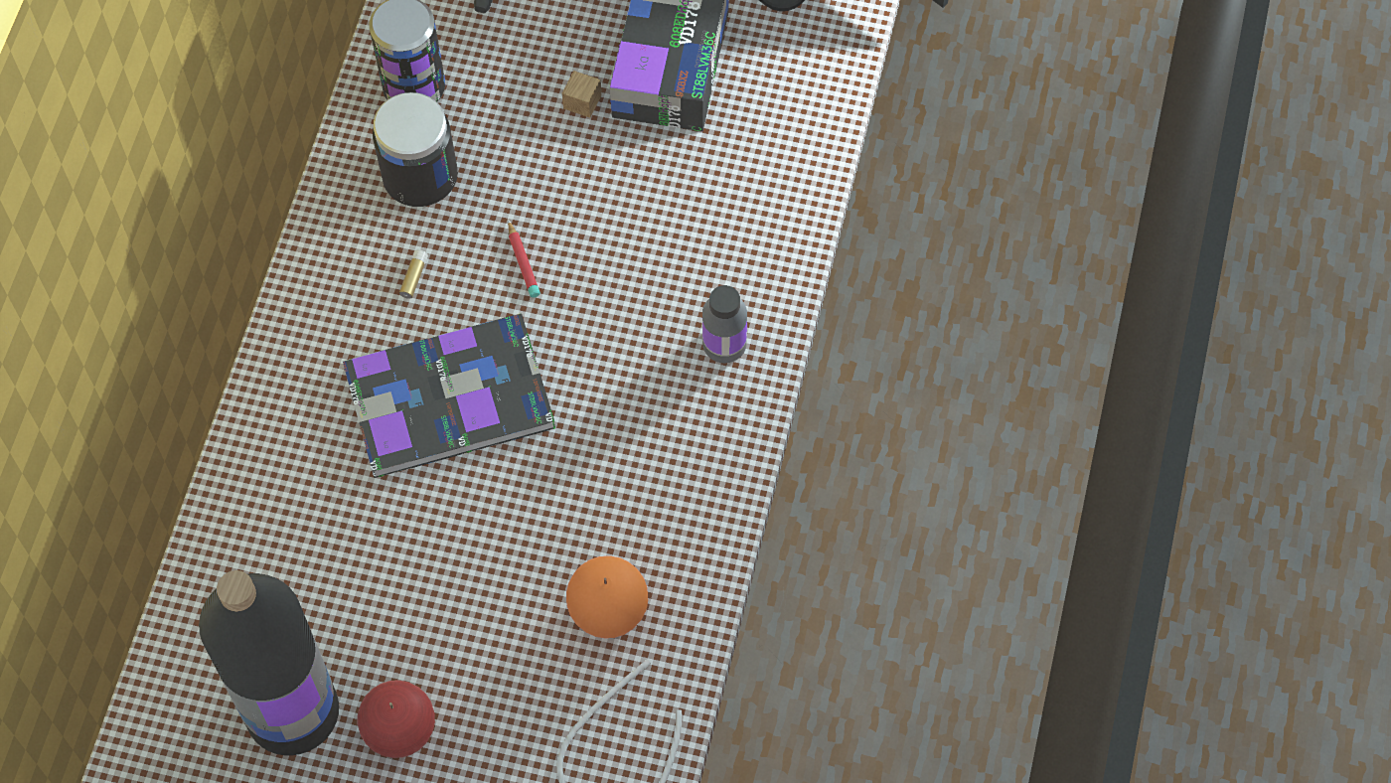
Q: Depth to the jar near x=414, y=149, please. Measure in feet. Tell me briefly.
A: Seen from the camera, the jar near x=414, y=149 lies at a depth of 8.3 feet.
Q: What's the distance to the bottle near x=724, y=325 from the camera position? Measure in feet. Tell me briefly.
A: The bottle near x=724, y=325 appears at a camera distance of 8.1 feet.
Q: How far into the scene is the battery near x=413, y=274, counting from the camera? Measure in feet. Tell me briefly.
A: Measured from the camera, the battery near x=413, y=274 is 8.4 feet away.
Q: What's the range from the camera to the spot at pixel x=726, y=711? Measure in feet. Tell me briefly.
A: The spot at pixel x=726, y=711 sits 10.5 feet from the camera.
